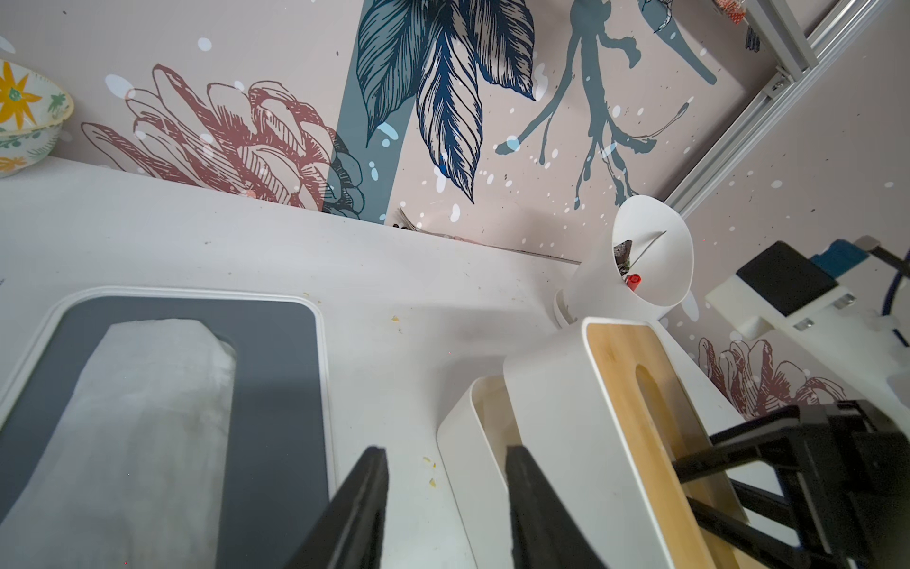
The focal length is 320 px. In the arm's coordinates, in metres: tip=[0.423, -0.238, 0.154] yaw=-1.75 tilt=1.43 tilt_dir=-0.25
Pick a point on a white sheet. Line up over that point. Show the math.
White sheet: at (93, 490)
Going straight down, the gripper lands: below the image
Error right in the image: about -0.128 m
Error up in the image: about 0.024 m
Image right, in the arm's axes = (cos(yaw), sin(yaw)) = (cos(-1.75), sin(-1.75)) = (-0.178, -0.984)
Image up, in the arm's axes = (-sin(yaw), cos(yaw)) = (0.984, -0.178)
Move = error right * image right + error up * image up = -0.128 * (-0.178, -0.984) + 0.024 * (0.984, -0.178) = (0.046, 0.122) m
New position = tip + move = (0.423, -0.238) + (0.046, 0.122) = (0.469, -0.116) m
Distance to move = sqrt(0.046^2 + 0.122^2) = 0.130 m
Lined up before the move (within 0.02 m)? 0.130 >= 0.02, so no
